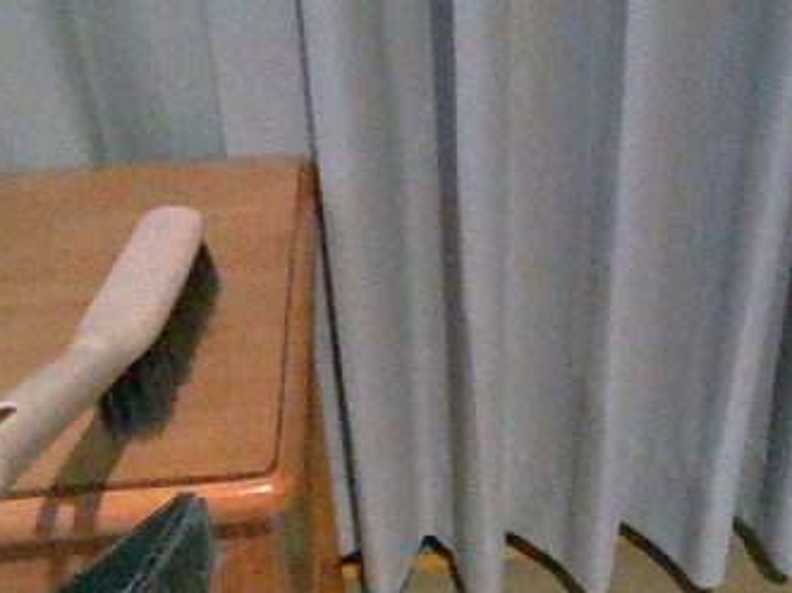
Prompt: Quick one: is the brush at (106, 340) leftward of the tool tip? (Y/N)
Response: Y.

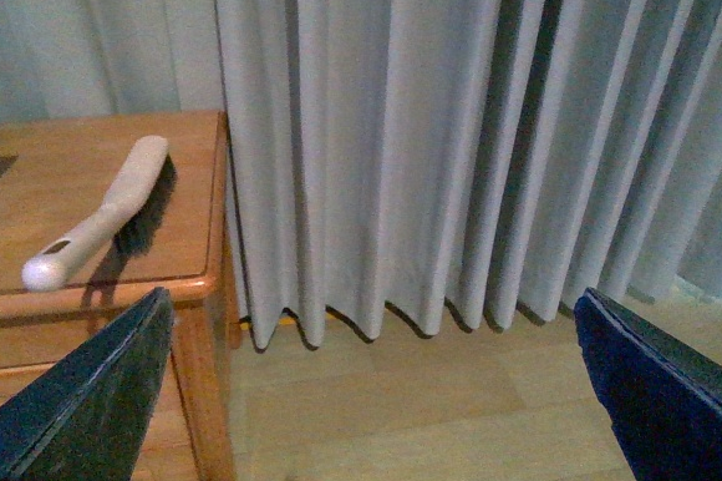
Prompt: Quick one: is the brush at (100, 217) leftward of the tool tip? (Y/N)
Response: Y.

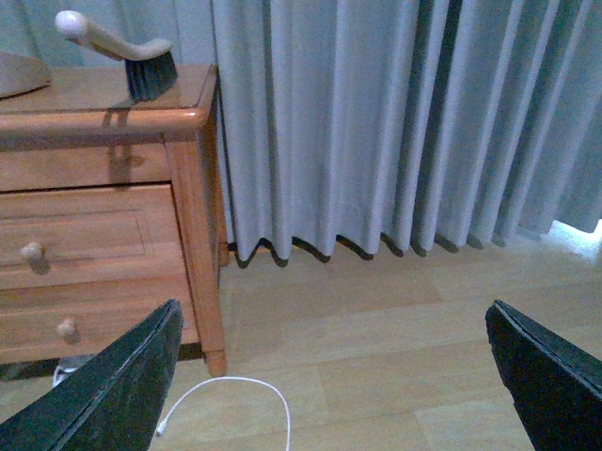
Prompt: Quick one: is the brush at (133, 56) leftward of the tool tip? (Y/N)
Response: Y.

